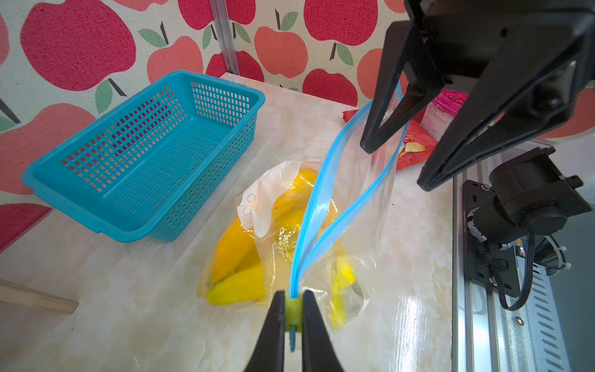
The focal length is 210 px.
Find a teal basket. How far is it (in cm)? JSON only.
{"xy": [135, 173], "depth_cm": 45.1}
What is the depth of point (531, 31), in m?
0.082
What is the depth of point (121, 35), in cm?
45.7
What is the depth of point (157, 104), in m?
0.477
